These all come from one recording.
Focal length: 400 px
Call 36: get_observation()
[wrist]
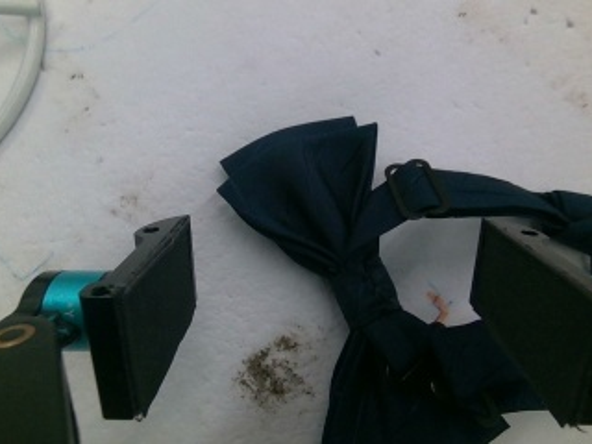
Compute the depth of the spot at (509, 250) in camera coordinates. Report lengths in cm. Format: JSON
{"answer_cm": 8.3}
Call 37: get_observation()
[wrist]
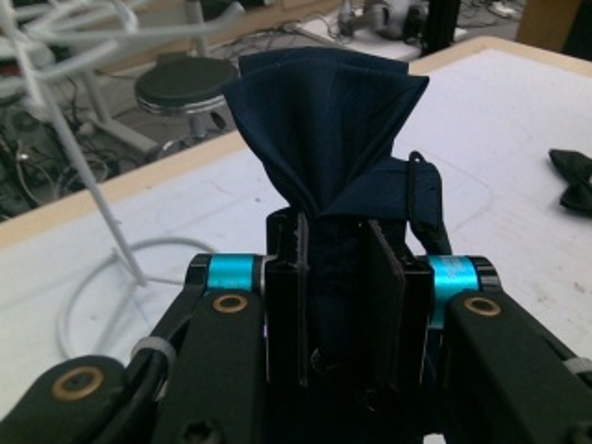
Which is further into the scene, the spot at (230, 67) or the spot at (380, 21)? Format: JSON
{"answer": "spot at (380, 21)"}
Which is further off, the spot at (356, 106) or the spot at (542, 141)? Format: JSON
{"answer": "spot at (542, 141)"}
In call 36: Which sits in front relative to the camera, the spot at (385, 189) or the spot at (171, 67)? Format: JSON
{"answer": "spot at (385, 189)"}
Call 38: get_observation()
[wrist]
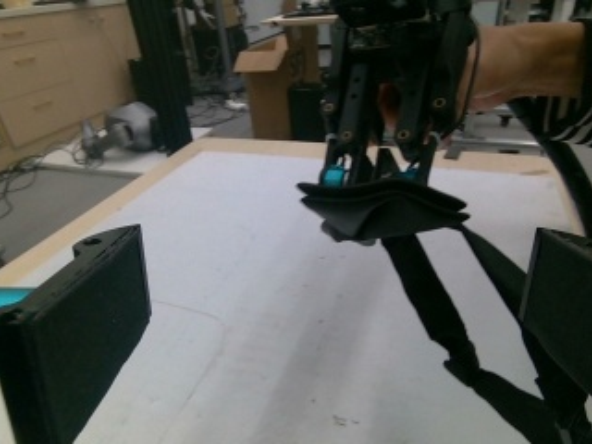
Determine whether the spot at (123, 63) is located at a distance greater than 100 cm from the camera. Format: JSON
{"answer": true}
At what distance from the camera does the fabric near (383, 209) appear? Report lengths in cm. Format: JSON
{"answer_cm": 13.2}
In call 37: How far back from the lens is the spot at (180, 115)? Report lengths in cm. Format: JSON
{"answer_cm": 111.8}
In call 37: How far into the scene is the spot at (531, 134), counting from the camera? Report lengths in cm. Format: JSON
{"answer_cm": 46.7}
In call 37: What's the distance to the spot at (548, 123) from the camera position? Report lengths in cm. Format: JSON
{"answer_cm": 48.3}
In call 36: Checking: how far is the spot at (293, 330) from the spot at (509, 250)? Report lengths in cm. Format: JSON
{"answer_cm": 6.8}
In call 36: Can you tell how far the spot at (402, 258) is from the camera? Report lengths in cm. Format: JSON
{"answer_cm": 13.1}
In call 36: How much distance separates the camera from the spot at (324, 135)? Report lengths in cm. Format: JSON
{"answer_cm": 12.4}
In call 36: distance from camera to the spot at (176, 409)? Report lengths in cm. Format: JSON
{"answer_cm": 12.1}
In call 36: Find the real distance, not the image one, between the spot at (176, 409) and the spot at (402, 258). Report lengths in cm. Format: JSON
{"answer_cm": 8.4}
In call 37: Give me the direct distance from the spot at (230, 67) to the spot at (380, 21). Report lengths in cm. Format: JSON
{"answer_cm": 143.1}
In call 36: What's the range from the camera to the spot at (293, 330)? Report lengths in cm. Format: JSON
{"answer_cm": 12.6}
